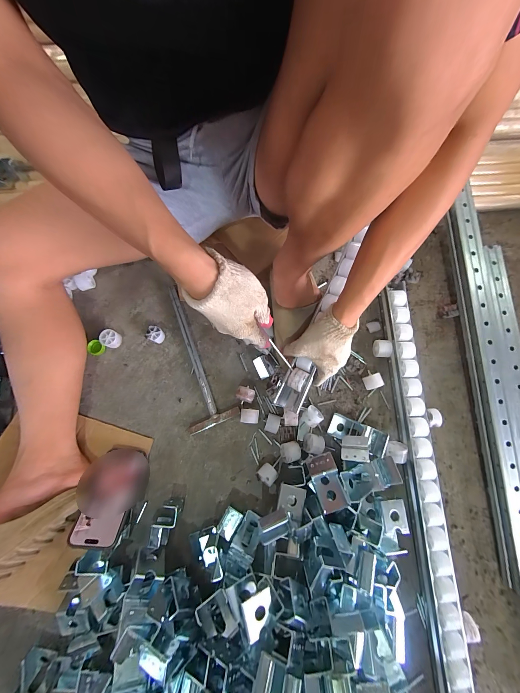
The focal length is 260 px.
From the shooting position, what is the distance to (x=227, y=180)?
40.5 centimetres

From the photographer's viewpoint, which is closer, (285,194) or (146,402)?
(285,194)

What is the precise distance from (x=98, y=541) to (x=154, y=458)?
139 millimetres

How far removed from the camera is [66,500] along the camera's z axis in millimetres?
414

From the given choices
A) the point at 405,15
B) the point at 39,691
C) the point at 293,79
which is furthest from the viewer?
the point at 39,691

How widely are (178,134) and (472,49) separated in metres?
0.345

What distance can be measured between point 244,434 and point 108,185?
0.432m

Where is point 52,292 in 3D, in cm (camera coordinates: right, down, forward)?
(-36.1, -9.4, 44.8)

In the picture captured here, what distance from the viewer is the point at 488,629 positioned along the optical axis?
0.434 meters

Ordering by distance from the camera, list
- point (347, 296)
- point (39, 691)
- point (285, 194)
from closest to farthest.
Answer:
point (285, 194) < point (347, 296) < point (39, 691)

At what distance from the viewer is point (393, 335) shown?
1.690ft

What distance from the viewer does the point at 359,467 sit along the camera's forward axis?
0.441 metres

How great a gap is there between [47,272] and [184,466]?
41.4 centimetres

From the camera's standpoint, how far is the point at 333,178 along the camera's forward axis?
237mm

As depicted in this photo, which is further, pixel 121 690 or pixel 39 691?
pixel 39 691

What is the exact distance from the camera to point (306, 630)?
0.358 m

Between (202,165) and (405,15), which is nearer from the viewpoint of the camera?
(405,15)

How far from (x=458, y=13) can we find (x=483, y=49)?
2.7 cm

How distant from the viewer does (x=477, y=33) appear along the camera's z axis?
0.135 metres

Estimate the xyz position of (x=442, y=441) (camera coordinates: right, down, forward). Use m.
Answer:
(0.352, 0.184, 0.499)

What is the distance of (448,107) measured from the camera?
0.530 feet

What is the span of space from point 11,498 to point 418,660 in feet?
2.344

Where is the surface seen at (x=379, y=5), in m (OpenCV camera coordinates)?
(0.064, -0.181, 0.137)
